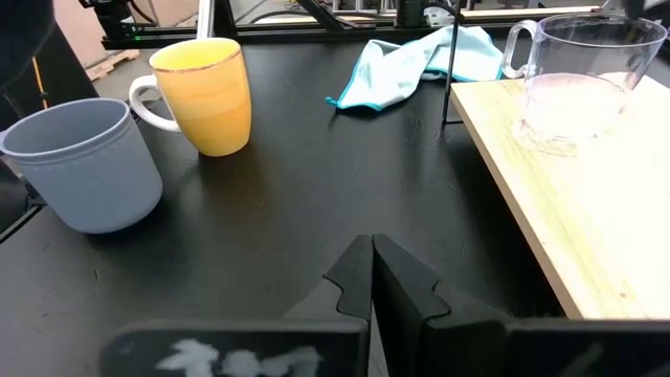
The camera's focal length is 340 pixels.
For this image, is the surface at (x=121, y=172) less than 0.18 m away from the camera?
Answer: no
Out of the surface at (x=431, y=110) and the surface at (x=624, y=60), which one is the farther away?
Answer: The surface at (x=431, y=110), by depth.
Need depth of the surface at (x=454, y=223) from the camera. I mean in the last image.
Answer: Its depth is about 0.276 m.
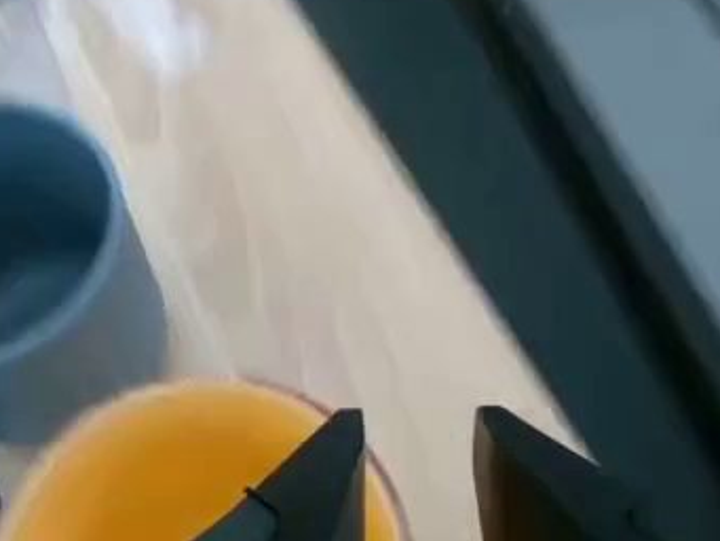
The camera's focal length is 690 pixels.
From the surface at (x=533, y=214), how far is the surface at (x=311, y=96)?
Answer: About 0.134 m, straight-line.
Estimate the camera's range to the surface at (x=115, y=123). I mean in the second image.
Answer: It's 0.321 m away.
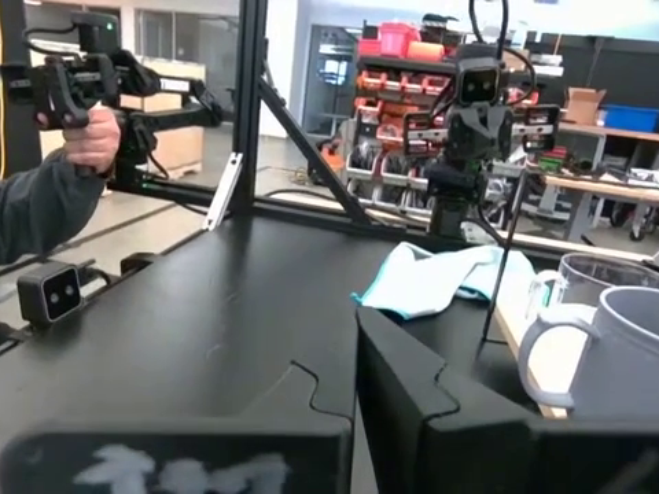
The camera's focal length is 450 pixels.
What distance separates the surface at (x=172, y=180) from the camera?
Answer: The surface at (x=172, y=180) sits about 0.831 m away.
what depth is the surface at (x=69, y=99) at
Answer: 0.487 m or so.
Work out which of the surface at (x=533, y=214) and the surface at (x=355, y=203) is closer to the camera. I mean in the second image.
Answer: The surface at (x=355, y=203) is closer.
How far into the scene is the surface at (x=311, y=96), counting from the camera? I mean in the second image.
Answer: That's 0.339 m.
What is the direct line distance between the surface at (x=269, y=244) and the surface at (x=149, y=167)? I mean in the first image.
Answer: Estimated: 0.126 m.
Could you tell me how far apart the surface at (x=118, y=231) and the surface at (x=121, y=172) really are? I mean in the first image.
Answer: Estimated: 0.063 m.
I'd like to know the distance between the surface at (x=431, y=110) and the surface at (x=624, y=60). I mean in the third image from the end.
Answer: It comes to 0.214 m.
